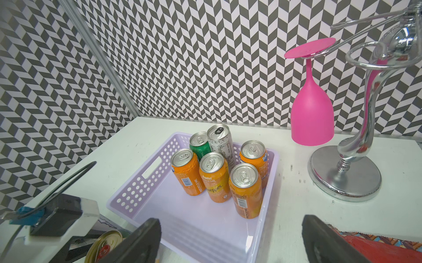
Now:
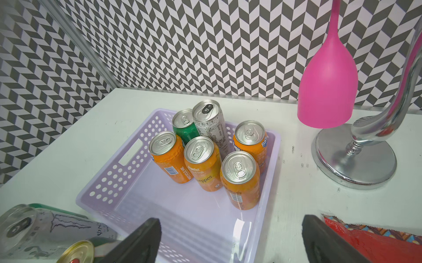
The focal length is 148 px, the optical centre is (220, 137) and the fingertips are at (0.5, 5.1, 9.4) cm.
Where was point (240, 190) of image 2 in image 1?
[245, 194]
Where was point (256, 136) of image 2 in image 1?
[258, 152]
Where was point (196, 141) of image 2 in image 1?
[209, 156]
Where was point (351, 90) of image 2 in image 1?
[328, 117]
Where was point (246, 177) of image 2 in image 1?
[250, 183]
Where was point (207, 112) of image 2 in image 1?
[219, 133]
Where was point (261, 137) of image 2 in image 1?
[261, 153]
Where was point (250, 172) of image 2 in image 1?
[253, 179]
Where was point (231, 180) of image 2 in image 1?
[238, 185]
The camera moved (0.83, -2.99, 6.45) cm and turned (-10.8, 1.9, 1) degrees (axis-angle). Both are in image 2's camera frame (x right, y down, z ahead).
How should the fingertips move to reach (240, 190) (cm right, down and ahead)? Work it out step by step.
Match in image 1: (245, 194)
Lens distortion: small
With the camera's turn undone = (245, 194) rotated by (10.8, -1.9, -1) degrees = (240, 163)
Parallax in y = 163 - 190 = -27 px
Pixels from centre = 163 - 137 = 26 px
Depth = (focal length × move down - pixels from centre × move ahead) / parallax = (148 × (-2.99) - 26 × 6.45) / (-27) = (-442.52 - 167.7) / (-27) = -610.22 / (-27) = 22.6 cm
Right of the camera ≈ 3.0 cm
Down from the camera ≈ 7.7 cm
Offset = (right, down, depth) - fingertips = (3.0, 7.7, 22.6) - (0.5, 5.1, 9.4) = (2.5, 2.6, 13.2) cm
Between the fingers? no
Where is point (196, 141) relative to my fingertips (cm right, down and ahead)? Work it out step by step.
Match in image 1: (209, 156)
Lens distortion: small, but non-square pixels can throw off triangulation
Estimated depth ≈ 27.1 cm
Right of the camera = (x - centre x) × depth / focal length = (196 - 220) × 27.1 / 148 = -4.4 cm
Down from the camera = (y - centre y) × depth / focal length = (141 - 137) × 27.1 / 148 = 0.7 cm
Offset = (right, down, depth) - fingertips = (-4.4, 0.7, 27.1) - (0.5, 5.1, 9.4) = (-4.9, -4.4, 17.7) cm
Between the fingers? no
